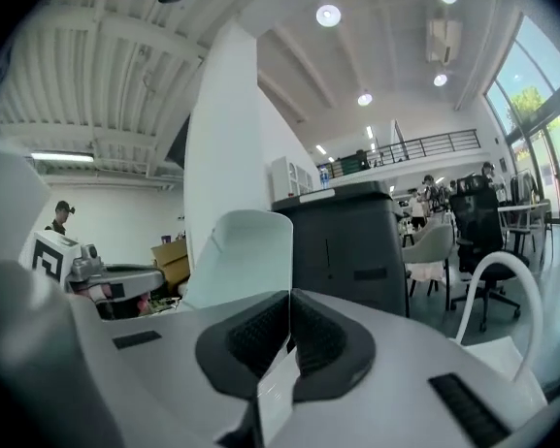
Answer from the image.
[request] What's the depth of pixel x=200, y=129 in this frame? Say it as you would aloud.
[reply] Fifty centimetres.
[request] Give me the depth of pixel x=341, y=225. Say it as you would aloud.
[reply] Forty-nine centimetres.
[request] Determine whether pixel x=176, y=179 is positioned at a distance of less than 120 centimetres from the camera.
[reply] No.
